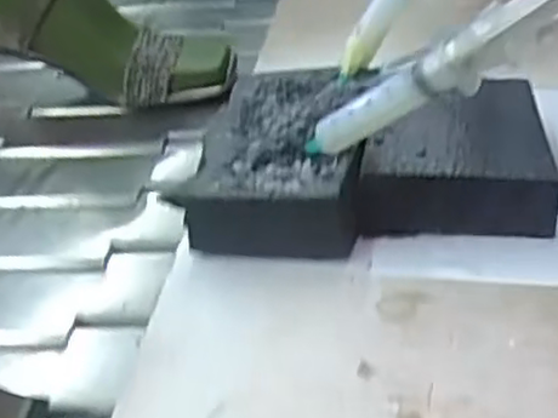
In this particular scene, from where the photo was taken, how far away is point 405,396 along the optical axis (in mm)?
311

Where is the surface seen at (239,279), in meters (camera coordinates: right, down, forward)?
(-0.018, 0.032, 0.387)

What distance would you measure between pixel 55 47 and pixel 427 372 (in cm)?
44.7

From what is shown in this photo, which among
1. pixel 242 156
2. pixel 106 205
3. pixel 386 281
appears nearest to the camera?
pixel 386 281

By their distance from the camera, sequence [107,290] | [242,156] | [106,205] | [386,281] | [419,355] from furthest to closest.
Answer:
[106,205], [107,290], [242,156], [386,281], [419,355]

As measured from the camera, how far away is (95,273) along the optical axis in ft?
1.629

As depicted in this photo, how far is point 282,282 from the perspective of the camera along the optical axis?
38.0 centimetres

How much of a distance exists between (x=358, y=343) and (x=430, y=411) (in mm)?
46

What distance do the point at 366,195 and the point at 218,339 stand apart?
91 millimetres

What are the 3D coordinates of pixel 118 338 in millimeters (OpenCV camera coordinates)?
(-82, 67, 441)

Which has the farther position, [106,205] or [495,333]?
[106,205]

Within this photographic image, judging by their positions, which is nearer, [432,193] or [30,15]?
[432,193]

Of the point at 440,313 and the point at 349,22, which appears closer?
the point at 440,313

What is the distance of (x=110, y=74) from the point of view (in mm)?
647

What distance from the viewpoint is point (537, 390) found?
302 mm

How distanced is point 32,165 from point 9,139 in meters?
0.039

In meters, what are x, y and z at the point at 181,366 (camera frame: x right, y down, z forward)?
(-0.039, 0.063, 0.343)

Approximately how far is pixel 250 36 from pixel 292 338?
0.449 meters

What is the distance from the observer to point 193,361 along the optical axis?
0.344m

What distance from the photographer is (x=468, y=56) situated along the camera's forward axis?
322 mm

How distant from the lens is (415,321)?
34.1cm

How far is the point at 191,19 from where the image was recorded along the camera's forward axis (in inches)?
32.67

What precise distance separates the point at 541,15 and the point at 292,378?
16.2 cm
